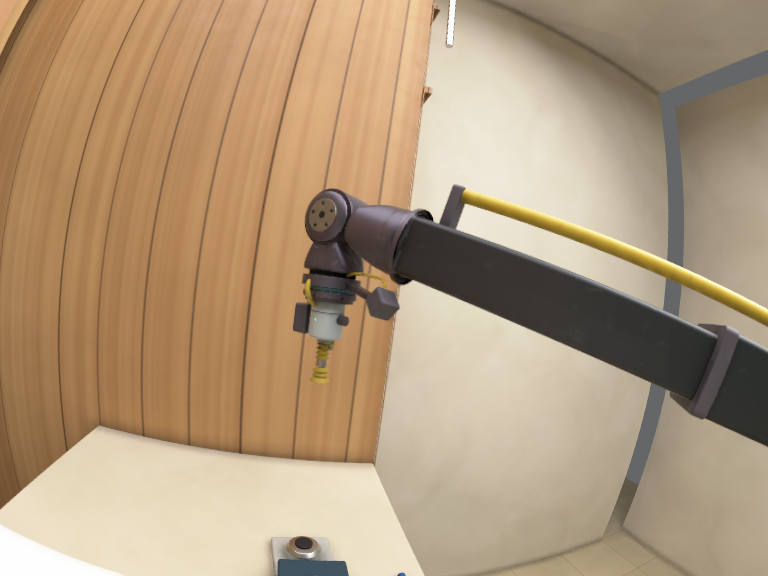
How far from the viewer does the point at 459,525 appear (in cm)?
130.3

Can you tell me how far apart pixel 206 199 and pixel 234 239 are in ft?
0.355

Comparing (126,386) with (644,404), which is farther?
(644,404)

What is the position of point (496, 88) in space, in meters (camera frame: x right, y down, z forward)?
(0.453, -0.803, 1.276)

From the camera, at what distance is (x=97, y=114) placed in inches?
24.14

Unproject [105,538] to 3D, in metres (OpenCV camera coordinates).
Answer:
(-0.403, 0.362, 0.330)

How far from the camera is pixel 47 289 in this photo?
602 mm

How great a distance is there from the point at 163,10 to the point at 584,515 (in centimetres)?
267.3

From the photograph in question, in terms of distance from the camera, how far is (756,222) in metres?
1.127

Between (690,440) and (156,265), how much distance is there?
2406 mm

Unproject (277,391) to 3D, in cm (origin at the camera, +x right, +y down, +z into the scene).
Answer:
(-22.8, 22.1, 73.9)

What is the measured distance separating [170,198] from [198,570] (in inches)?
27.19

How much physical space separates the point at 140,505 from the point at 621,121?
2249 millimetres

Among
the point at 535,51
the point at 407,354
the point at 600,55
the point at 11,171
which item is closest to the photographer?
the point at 11,171

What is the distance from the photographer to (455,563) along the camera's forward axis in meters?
1.312

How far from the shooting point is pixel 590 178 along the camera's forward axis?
1.393 m

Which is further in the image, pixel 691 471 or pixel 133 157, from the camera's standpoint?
pixel 691 471

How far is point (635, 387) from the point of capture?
1510mm

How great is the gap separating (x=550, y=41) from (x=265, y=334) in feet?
5.753

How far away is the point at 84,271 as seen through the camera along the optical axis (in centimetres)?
62.8

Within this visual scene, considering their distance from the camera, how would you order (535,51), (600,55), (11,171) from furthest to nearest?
(600,55)
(535,51)
(11,171)

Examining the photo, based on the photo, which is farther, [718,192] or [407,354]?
[718,192]

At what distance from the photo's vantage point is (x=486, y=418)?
1303 millimetres
